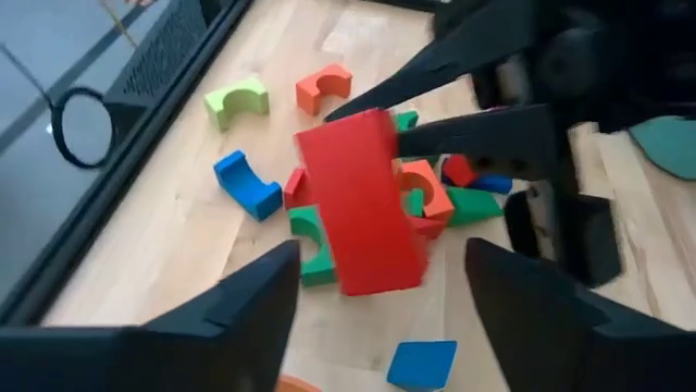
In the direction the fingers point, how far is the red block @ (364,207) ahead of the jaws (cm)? about 1.3 cm
